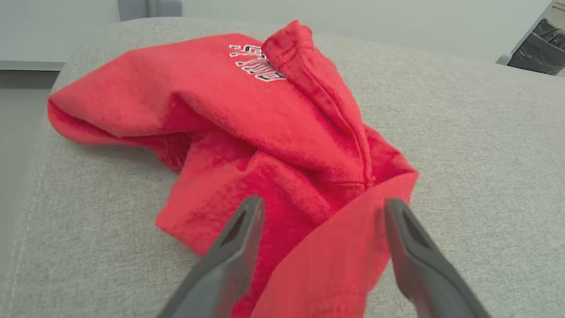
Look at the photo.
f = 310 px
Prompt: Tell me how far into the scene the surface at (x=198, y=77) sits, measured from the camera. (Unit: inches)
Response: 6.4 in

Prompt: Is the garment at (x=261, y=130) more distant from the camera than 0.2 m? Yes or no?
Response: No

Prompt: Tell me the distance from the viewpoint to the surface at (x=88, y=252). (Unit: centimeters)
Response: 16.8 cm

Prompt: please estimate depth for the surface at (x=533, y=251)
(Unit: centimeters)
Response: 20.5 cm

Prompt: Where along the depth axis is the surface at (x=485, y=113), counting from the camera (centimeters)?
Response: 31.6 cm

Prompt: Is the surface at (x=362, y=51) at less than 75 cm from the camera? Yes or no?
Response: Yes

